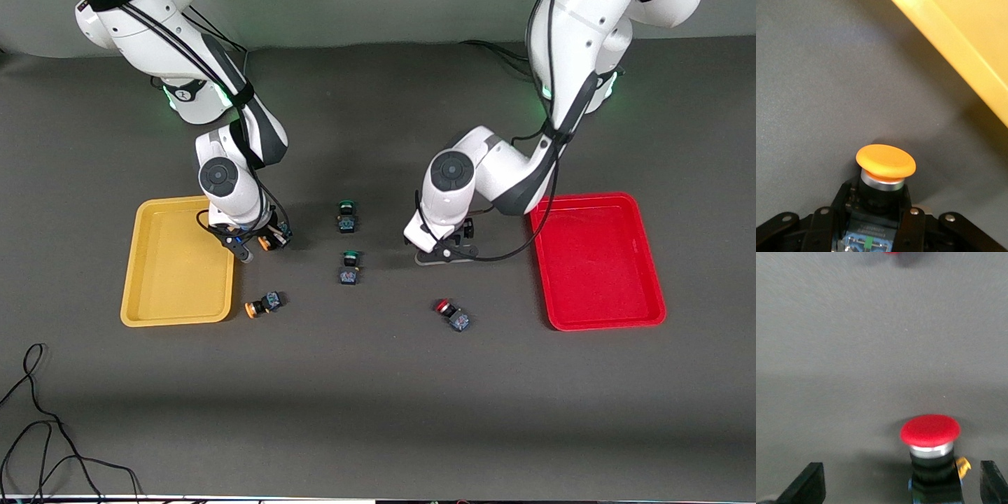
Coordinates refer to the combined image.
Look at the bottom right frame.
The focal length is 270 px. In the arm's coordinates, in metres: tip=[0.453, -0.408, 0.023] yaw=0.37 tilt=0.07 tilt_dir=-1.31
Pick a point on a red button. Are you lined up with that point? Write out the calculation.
Red button: at (931, 466)
Spot straight below the gripper: (905, 460)
Offset right in the picture ≈ 0.018 m
Offset up in the picture ≈ 0.005 m (measured in the arm's xy plane; from this camera angle, the point appears below the landing spot)
Picture right, in the arm's axes = (cos(yaw), sin(yaw)) = (cos(0.37), sin(0.37)) = (0.932, 0.362)
Picture up, in the arm's axes = (-sin(yaw), cos(yaw)) = (-0.362, 0.932)
Move = offset right * picture right + offset up * picture up = 0.018 * (0.932, 0.362) + 0.005 * (-0.362, 0.932) = (0.015, 0.011) m
New position = tip + move = (0.453, -0.408) + (0.015, 0.011) = (0.468, -0.397) m
Distance to move = sqrt(0.015^2 + 0.011^2) = 0.019 m
Lined up (within 0.02 m)? 0.019 < 0.02, so yes
